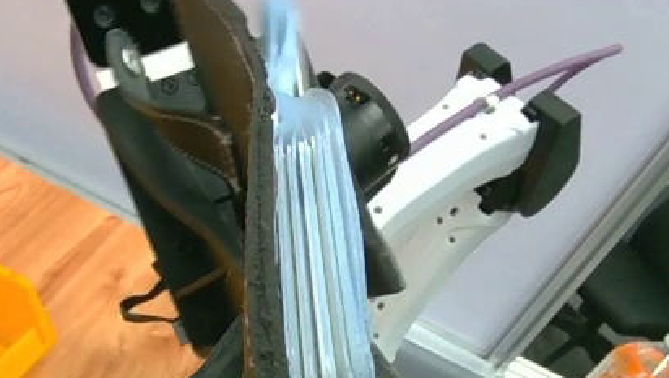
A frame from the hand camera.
Of the two, the spot at pixel column 406, row 273 and the spot at pixel column 335, row 189, the one nearest the camera is the spot at pixel column 335, row 189.
Along the optical axis, the spot at pixel column 10, row 10 is offset behind the spot at pixel column 432, row 258 by thirty-two centimetres.
From the viewpoint of this photo, the spot at pixel column 437, row 278 is fifty-eight centimetres away.
In terms of distance to the camera, between the spot at pixel column 543, row 177 and the spot at pixel column 470, row 305 the larger belongs to the spot at pixel column 470, row 305.
From the spot at pixel column 10, row 10 to the spot at pixel column 543, row 177 it is seventy-one centimetres.
The distance separating the spot at pixel column 437, row 278 and the spot at pixel column 406, row 273 is roughly three centimetres.
